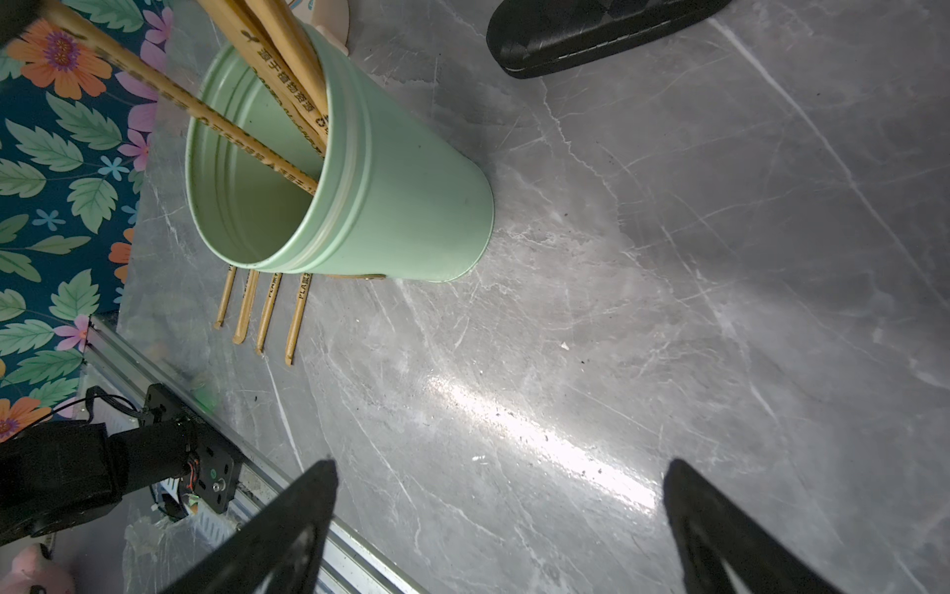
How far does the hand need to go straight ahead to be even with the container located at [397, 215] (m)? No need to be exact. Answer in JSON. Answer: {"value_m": 0.10}
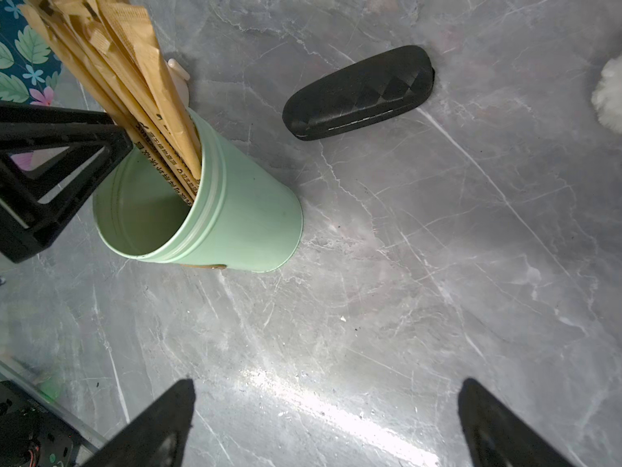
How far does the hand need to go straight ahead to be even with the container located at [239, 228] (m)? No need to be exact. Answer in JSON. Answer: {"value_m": 0.13}
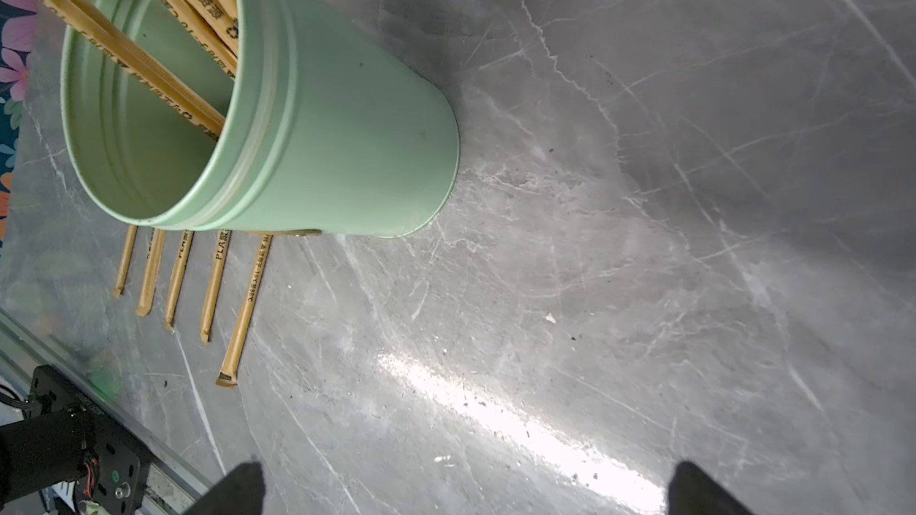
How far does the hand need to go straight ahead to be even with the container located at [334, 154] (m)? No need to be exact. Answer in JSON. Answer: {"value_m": 0.10}
